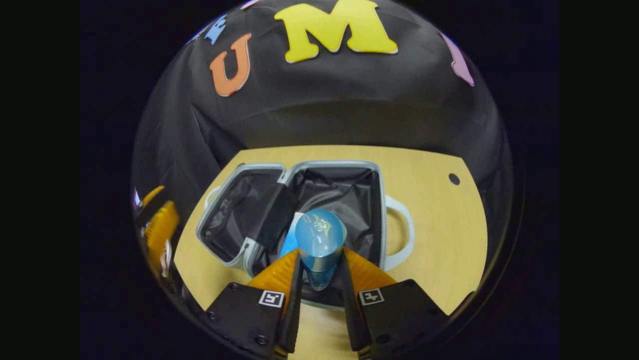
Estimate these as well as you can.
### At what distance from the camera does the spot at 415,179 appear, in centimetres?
41.6

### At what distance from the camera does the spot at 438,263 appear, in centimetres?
24.4

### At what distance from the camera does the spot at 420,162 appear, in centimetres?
45.7

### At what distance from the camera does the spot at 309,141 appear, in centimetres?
63.4

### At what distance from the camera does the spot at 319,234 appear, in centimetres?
9.4

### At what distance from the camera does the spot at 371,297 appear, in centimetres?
6.5

